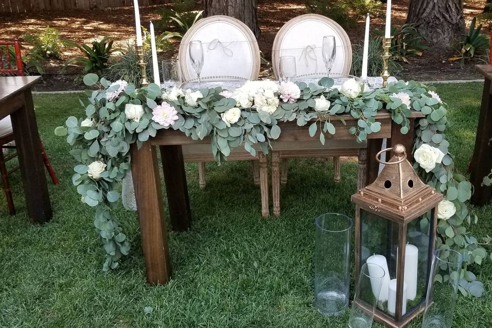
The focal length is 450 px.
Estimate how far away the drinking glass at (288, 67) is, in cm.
196.0
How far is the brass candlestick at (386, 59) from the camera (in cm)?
176.0
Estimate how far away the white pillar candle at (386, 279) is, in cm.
174.4
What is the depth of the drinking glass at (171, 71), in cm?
192.7
